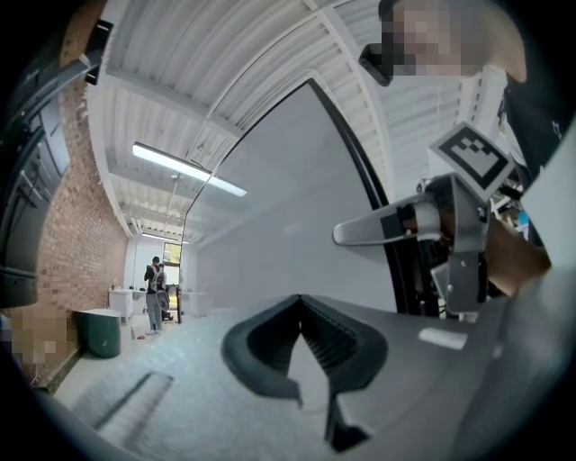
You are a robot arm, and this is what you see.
What's the depth of the point at (391, 193) in this frame (mm)? -> 2706
Can you tell if the point at (189, 195) is more than 4000 millimeters away from the camera? True or false? -> False
what is distance of the point at (367, 179) to the camera
Answer in mm. -> 138
Which object has the greater depth, the point at (328, 140) or the point at (307, 124)? -> point at (307, 124)
Now determine: the point at (257, 114) or the point at (303, 191), which is farther from the camera? -> point at (257, 114)
The point at (303, 191) from the point at (257, 114), distance (mm)? -> 1515
